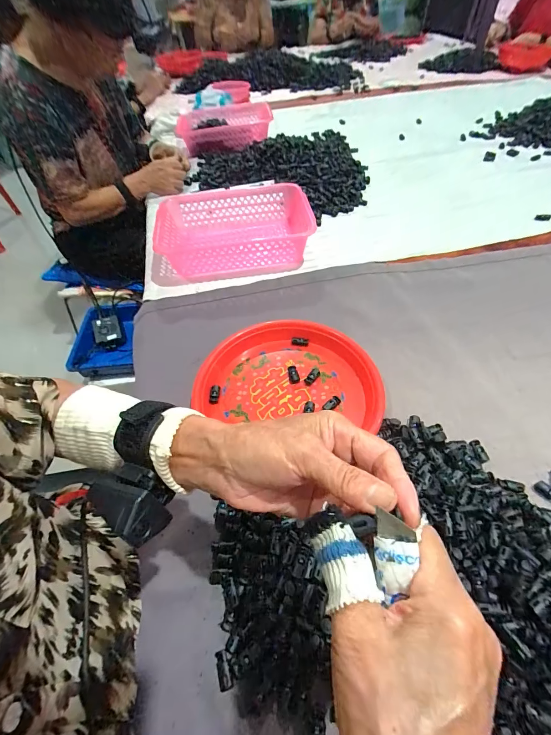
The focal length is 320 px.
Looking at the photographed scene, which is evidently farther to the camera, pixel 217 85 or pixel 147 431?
pixel 217 85

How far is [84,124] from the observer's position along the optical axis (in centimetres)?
78.3

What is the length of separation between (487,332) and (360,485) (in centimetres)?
49.2

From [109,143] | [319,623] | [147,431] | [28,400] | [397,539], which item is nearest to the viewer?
[397,539]

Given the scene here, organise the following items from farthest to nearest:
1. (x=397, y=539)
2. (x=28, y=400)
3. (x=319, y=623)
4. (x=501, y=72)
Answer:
(x=501, y=72) → (x=319, y=623) → (x=28, y=400) → (x=397, y=539)

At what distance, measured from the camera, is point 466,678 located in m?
0.12

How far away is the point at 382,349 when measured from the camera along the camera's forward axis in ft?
1.75

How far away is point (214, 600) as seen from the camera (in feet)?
1.08

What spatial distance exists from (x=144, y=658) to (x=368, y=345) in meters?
0.48

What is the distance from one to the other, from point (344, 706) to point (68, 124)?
3.483 ft

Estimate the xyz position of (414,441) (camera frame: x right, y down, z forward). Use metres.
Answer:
(0.174, 0.092, 0.403)

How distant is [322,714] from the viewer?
27.3 cm

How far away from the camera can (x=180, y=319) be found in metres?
0.59

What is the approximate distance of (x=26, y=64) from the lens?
0.67 m

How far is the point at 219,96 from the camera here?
4.168ft

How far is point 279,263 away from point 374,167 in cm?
50.3

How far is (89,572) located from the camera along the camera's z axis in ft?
1.00

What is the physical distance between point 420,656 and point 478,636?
26 mm

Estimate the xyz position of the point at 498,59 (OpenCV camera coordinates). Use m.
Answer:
(1.033, -1.423, 1.492)

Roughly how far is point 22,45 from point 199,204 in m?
0.55

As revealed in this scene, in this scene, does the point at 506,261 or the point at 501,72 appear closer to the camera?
the point at 506,261

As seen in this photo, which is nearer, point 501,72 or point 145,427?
point 145,427

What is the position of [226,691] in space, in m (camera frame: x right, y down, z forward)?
(-0.043, 0.286, 0.284)
